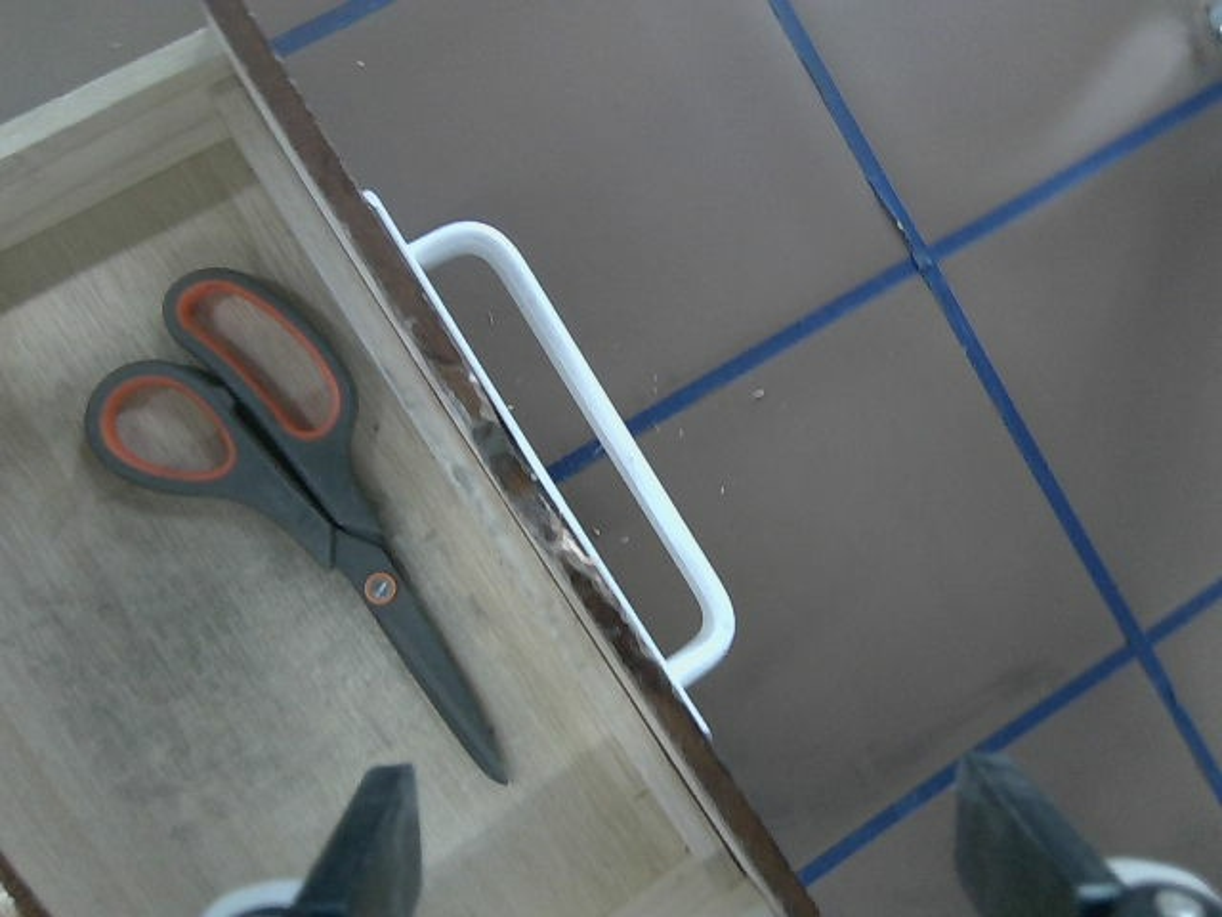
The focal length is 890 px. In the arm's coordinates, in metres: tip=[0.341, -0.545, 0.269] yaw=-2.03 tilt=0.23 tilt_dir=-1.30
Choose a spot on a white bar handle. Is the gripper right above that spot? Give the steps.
White bar handle: pixel (632, 465)
Spot straight below the gripper: (582, 654)
Offset right in the image ≈ 0.015 m
Offset up in the image ≈ 0.063 m
Image right, in the arm's axes = (cos(yaw), sin(yaw)) = (cos(-2.03), sin(-2.03)) = (-0.443, -0.896)
Image up, in the arm's axes = (-sin(yaw), cos(yaw)) = (0.896, -0.443)
Move = offset right × image right + offset up × image up = 0.015 × (-0.443, -0.896) + 0.063 × (0.896, -0.443) = (0.050, -0.041) m
New position = tip + move = (0.341, -0.545) + (0.050, -0.041) = (0.391, -0.586) m
Length of the move = √(0.050² + (-0.041)²) = 0.065 m
Lined up (within 0.02 m)? 0.065 ≥ 0.02, so no
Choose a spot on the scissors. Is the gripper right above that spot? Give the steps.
Scissors: pixel (287, 480)
Spot straight below the gripper: (582, 654)
Offset right in the image ≈ -0.095 m
Offset up in the image ≈ 0.061 m
Image right, in the arm's axes = (cos(yaw), sin(yaw)) = (cos(-2.03), sin(-2.03)) = (-0.443, -0.896)
Image up, in the arm's axes = (-sin(yaw), cos(yaw)) = (0.896, -0.443)
Move = offset right × image right + offset up × image up = -0.095 × (-0.443, -0.896) + 0.061 × (0.896, -0.443) = (0.097, 0.058) m
New position = tip + move = (0.341, -0.545) + (0.097, 0.058) = (0.438, -0.487) m
Length of the move = √(0.097² + 0.058²) = 0.113 m
Lined up (within 0.02 m)? 0.113 ≥ 0.02, so no
